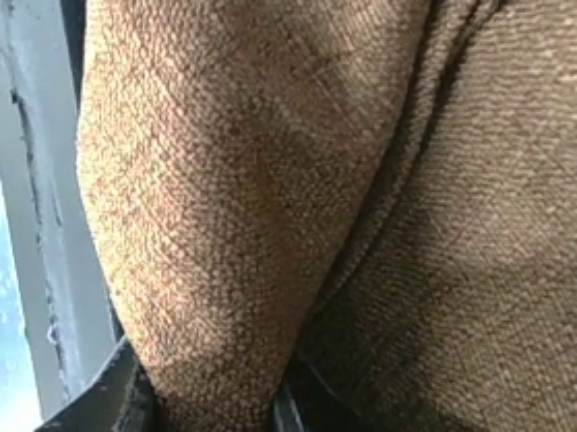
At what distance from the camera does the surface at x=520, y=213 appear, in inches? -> Roughly 3.9 inches.
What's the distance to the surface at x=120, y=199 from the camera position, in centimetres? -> Somewhere near 10.7 centimetres.
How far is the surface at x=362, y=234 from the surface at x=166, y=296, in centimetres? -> Around 3.0 centimetres, point to point.
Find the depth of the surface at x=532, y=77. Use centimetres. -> Looks like 9.4 centimetres.
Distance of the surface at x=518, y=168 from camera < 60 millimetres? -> No.
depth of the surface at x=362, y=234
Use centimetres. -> Somewhere near 11.6 centimetres.
